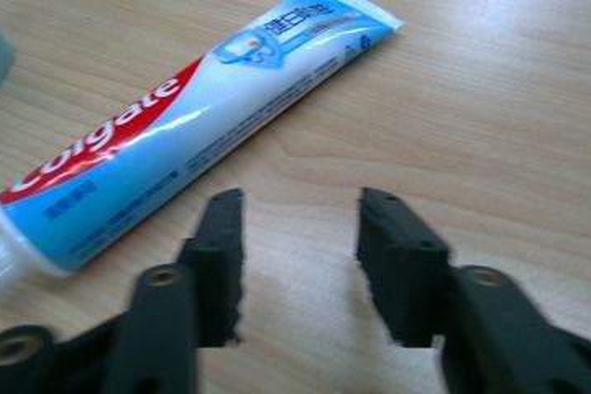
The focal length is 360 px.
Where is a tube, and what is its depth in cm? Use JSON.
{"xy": [66, 210], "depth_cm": 12.0}
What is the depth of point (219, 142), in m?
0.14
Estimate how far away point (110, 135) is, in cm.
12.9
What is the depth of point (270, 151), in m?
0.16
